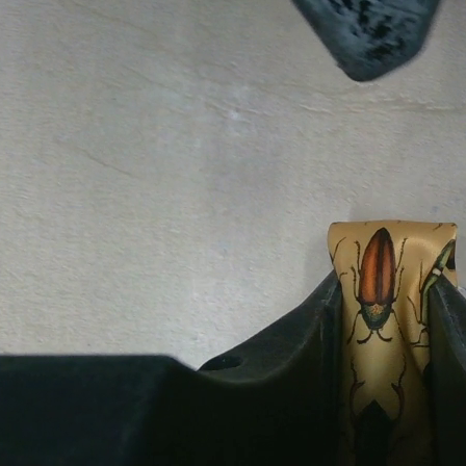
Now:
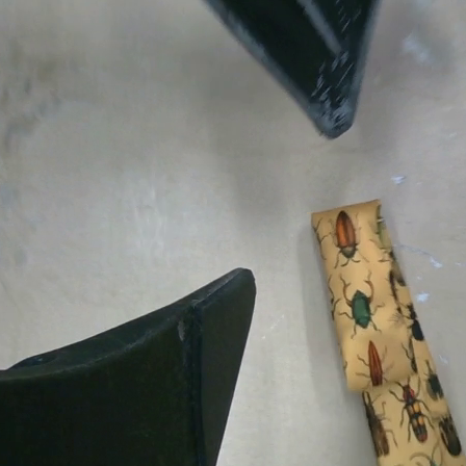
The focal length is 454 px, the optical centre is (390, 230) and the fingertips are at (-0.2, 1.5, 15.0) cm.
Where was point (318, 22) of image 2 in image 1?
out of view
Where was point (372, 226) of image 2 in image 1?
[420, 273]
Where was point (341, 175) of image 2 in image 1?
[392, 148]
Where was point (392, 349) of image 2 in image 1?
out of view
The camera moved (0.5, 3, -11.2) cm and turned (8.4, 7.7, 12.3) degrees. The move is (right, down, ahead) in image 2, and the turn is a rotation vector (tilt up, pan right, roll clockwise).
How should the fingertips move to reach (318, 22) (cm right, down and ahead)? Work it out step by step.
Match in image 1: out of view, so can't triangulate
Depth ~ 15.3 cm
Right of the camera = (x - centre x) * depth / focal length = (318 - 390) * 15.3 / 454 = -2.4 cm
Down from the camera = (y - centre y) * depth / focal length = (22 - 230) * 15.3 / 454 = -7.0 cm
Offset = (right, down, depth) - fingertips = (-2.4, -7.0, 15.3) - (-0.2, 1.5, 15.0) = (-2.2, -8.5, 0.3) cm
Between the fingers? no
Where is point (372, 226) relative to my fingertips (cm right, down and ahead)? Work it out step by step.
Match in image 1: (420, 273)
Lens distortion: small
Without the rotation = (420, 273) rotated by (-8.4, -7.7, -12.3) degrees = (375, 340)
Parallax in y = 340 - 226 = 114 px
Pixels from centre = 340 - 230 = 110 px
Depth = (focal length * move down - pixels from centre * move ahead) / parallax = (454 * 3 - 110 * (-11.2)) / 114 = (1362 - (-1232)) / 114 = 2594 / 114 = 22.8 cm
Right of the camera = (x - centre x) * depth / focal length = (372 - 390) * 22.8 / 454 = -0.9 cm
Down from the camera = (y - centre y) * depth / focal length = (226 - 230) * 22.8 / 454 = -0.2 cm
Offset = (right, down, depth) - fingertips = (-0.9, -0.2, 22.8) - (-0.2, 1.5, 15.0) = (-0.7, -1.7, 7.8) cm
Between the fingers? no
